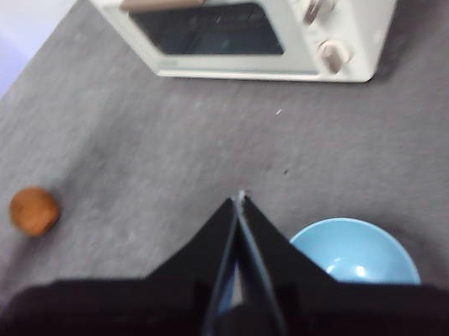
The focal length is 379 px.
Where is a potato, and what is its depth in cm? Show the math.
Location: (34, 212)
Endpoints: (16, 192), (51, 228)
Size in the image = √((51 - 16)² + (228 - 192)²) = 50 px
Actual size ≈ 7.3 cm
Depth = focal length · actual size / size in the image = 379 · 7.3 / 50 = 55.3 cm
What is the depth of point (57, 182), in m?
0.640
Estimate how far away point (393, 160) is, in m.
0.413
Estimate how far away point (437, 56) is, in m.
0.463
